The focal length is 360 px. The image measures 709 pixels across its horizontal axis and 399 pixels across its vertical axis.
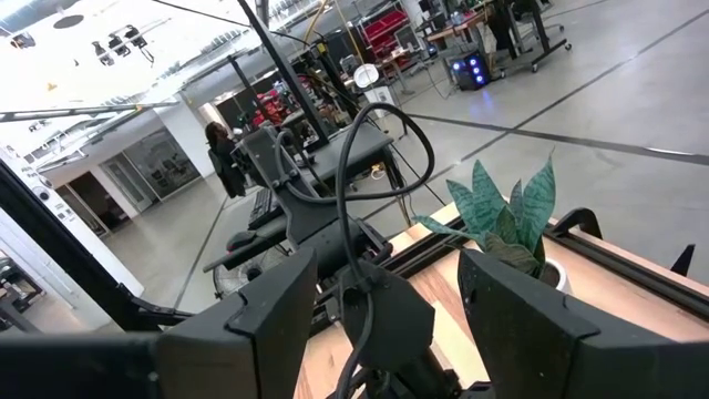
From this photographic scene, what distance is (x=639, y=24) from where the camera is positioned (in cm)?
404.7

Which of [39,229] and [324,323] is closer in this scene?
[39,229]

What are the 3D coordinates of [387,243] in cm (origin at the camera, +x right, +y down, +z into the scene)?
(3.1, 3.9, 34.5)

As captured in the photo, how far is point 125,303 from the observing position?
63.6 centimetres

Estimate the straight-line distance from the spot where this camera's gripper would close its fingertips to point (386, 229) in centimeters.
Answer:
269.9

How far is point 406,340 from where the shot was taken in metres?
0.251

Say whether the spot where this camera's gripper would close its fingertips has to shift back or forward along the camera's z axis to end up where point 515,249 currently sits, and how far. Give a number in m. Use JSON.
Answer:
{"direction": "forward", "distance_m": 0.307}

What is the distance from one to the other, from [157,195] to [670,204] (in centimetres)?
599.7

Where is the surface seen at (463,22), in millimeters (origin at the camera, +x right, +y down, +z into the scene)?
(1507, -2482, 4953)

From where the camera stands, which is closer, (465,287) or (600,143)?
(465,287)

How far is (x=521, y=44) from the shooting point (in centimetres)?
488.5

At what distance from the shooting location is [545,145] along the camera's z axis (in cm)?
278.1

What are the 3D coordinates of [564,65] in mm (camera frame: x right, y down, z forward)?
(2411, -1565, 4106)

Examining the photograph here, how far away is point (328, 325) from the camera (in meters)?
0.741

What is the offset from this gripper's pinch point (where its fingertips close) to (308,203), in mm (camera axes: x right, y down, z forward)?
(-59, -17, 270)

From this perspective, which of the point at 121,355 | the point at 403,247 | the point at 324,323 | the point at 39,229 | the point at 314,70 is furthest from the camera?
the point at 314,70

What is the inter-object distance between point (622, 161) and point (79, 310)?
482.9 centimetres

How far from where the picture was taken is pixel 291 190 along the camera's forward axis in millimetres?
387

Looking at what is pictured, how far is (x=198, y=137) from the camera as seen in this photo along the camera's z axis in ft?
17.741

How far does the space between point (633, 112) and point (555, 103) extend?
0.851 metres

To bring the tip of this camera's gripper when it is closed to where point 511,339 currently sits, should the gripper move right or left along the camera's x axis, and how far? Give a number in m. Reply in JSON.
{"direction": "right", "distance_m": 0.023}

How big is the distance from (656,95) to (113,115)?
5981mm

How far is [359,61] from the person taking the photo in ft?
18.251

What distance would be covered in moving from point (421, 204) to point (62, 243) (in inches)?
97.09

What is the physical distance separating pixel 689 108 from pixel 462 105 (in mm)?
2639

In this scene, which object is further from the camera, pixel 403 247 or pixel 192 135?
pixel 192 135

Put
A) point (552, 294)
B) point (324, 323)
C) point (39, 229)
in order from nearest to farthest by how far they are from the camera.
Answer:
1. point (552, 294)
2. point (39, 229)
3. point (324, 323)
